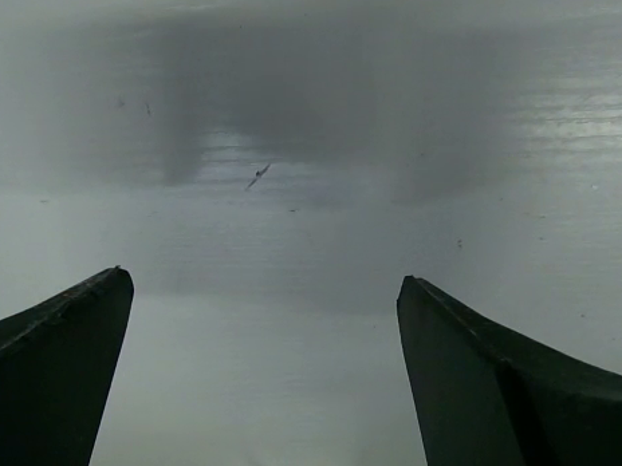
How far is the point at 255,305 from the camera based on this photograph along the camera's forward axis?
200 mm

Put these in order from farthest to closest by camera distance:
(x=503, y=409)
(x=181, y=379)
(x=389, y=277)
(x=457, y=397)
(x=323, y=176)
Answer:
(x=181, y=379), (x=389, y=277), (x=323, y=176), (x=457, y=397), (x=503, y=409)

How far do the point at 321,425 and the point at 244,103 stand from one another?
153 millimetres

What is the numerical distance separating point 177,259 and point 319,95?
0.078m

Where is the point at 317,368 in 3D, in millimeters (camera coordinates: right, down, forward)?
(2, 56, 219)

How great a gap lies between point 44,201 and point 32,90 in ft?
0.130

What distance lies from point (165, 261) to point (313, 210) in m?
0.057

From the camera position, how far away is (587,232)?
7.16 inches

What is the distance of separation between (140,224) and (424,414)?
0.111 metres

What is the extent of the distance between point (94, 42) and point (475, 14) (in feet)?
0.347

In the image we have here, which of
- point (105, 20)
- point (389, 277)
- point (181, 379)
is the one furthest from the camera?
point (181, 379)

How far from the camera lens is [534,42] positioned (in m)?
0.147

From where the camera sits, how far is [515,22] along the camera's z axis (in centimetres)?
14.4

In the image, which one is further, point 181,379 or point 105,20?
point 181,379

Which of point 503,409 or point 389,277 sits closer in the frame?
point 503,409

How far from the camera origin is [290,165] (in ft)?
0.548

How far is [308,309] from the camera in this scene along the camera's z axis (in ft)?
0.659

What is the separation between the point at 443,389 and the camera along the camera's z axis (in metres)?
0.109

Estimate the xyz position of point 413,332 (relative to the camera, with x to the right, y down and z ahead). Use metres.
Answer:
(0.025, 0.025, 0.133)

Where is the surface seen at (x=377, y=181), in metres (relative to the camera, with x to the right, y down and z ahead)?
(0.021, -0.017, 0.171)

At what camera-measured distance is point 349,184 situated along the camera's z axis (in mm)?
171

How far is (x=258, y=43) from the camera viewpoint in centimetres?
14.6

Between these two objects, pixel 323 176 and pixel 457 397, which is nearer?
pixel 457 397
